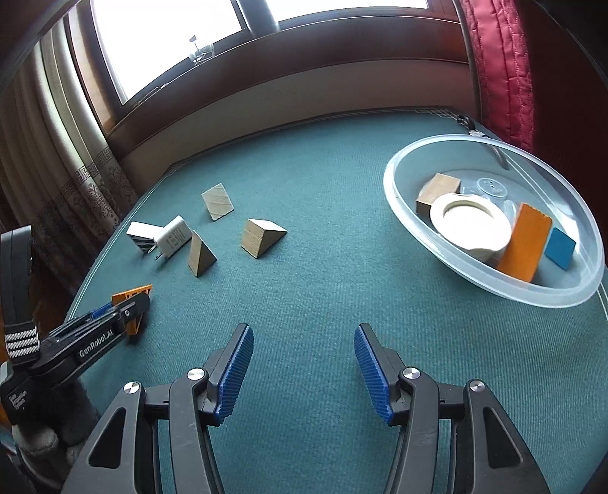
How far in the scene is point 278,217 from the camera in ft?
0.773

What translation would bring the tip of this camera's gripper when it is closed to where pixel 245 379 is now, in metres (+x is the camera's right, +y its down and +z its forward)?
(-0.040, 0.036, 0.007)

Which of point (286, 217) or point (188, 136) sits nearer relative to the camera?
point (286, 217)

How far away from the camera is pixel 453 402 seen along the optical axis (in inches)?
2.40

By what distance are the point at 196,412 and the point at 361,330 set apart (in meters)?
0.082

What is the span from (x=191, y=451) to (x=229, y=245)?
206mm

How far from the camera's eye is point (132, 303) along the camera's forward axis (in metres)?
0.168

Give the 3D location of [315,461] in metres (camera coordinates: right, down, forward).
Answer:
(0.005, 0.104, 0.094)

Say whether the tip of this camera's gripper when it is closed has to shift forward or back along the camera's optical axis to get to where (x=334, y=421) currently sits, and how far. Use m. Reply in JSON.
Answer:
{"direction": "back", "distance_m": 0.022}

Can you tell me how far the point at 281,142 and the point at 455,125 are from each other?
1.088ft

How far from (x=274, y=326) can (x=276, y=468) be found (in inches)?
3.76

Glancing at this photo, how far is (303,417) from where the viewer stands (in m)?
0.113

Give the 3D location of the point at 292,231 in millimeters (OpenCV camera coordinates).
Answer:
(-12, -34, 216)

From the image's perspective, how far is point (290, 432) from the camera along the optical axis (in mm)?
108

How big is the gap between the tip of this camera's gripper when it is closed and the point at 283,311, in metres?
0.038

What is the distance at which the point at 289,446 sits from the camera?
0.103 metres

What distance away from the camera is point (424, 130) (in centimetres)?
30.5

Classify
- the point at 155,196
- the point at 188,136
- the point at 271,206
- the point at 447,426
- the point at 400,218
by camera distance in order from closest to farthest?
the point at 447,426
the point at 400,218
the point at 271,206
the point at 155,196
the point at 188,136

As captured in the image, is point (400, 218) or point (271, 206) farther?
point (271, 206)

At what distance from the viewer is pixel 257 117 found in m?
0.470

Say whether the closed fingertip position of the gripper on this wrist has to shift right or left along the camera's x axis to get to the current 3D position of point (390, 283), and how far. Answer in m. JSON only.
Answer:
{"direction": "right", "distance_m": 0.057}

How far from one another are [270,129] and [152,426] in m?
0.571

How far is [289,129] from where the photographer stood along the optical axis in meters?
0.440

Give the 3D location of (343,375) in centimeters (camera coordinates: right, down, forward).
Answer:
(2.2, 6.2, 12.4)

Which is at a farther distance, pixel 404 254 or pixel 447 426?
pixel 404 254

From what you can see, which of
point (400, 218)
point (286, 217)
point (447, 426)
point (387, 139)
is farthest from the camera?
point (387, 139)

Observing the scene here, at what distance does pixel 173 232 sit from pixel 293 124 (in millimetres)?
378
